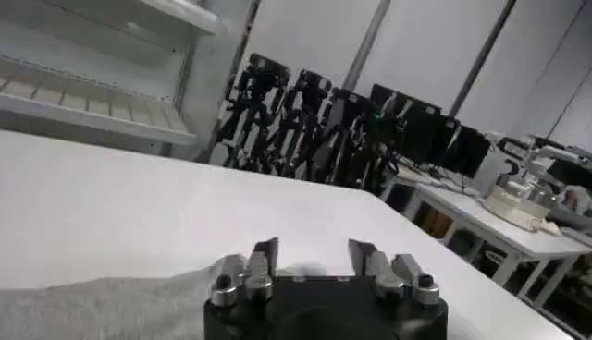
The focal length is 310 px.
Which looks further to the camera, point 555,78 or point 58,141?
point 555,78

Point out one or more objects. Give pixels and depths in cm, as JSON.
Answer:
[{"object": "grey knit", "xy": [102, 309], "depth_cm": 25.7}]

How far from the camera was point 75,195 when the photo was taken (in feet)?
1.26

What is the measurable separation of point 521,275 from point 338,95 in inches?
82.90

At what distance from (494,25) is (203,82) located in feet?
8.21

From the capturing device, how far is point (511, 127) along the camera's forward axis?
325.0cm

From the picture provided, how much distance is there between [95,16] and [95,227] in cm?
101.3

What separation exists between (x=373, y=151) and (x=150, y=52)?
111.6 centimetres

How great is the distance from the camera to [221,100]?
35.83 inches

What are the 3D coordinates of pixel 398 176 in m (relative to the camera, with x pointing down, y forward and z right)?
(0.012, 1.733, 0.575)

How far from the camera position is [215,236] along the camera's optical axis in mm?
422

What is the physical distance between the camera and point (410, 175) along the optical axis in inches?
72.67

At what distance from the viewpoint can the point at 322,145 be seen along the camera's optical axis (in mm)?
1687

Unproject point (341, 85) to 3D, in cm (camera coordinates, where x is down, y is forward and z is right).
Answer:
(-58.5, 201.8, 29.6)

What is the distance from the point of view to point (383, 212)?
0.83m

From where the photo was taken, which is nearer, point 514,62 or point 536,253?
point 536,253

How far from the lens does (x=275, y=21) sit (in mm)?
1555

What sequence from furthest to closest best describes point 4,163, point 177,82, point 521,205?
point 521,205 → point 177,82 → point 4,163
